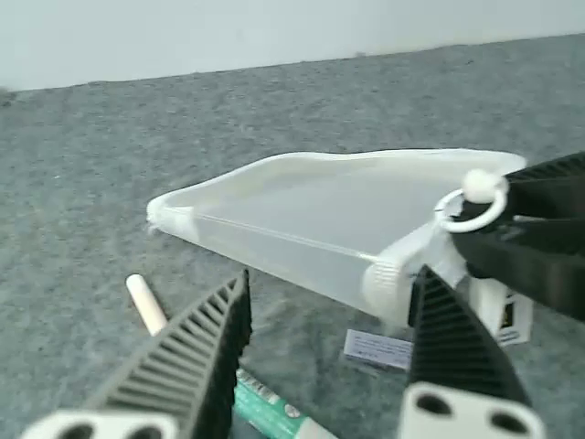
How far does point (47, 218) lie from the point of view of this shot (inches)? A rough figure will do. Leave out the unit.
12
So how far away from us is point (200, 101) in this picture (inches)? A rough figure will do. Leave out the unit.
17
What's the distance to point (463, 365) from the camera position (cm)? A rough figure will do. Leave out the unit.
8
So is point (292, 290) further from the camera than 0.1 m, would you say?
Yep.
